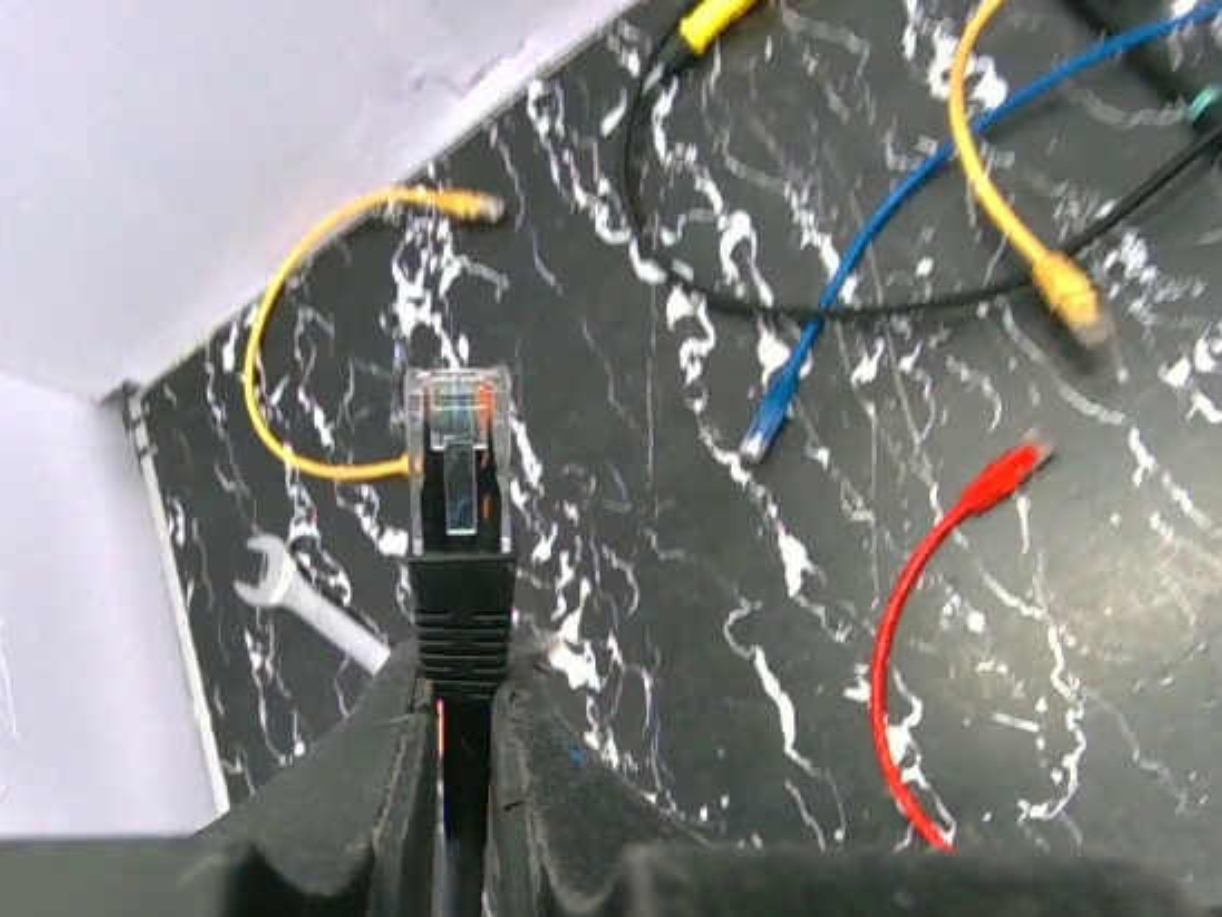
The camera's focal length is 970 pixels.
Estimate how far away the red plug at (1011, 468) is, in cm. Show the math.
Physical size ≈ 4.3 cm
Endpoints: (964, 514), (1040, 442)
Size in pixels = √((1040 - 964)² + (514 - 442)²) = 105 px
Distance = focal length · physical size / size in pixels = 970 · 4.3 / 105 = 39.7 cm
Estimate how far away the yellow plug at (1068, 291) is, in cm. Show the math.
Physical size ≈ 4.3 cm
Endpoints: (1042, 258), (1106, 339)
Size in pixels = √((1106 - 1042)² + (339 - 258)²) = 103 px
Distance = focal length · physical size / size in pixels = 970 · 4.3 / 103 = 40.5 cm
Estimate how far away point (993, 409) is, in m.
0.43
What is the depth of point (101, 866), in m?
0.03
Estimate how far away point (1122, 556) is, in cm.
39.6
